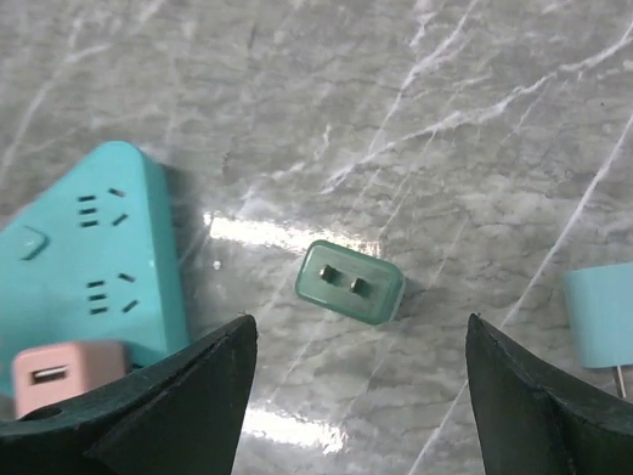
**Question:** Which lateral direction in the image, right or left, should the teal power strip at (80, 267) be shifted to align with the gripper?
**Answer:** Right

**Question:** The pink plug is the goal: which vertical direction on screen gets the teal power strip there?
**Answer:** Down

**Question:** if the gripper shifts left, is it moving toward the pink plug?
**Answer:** Yes

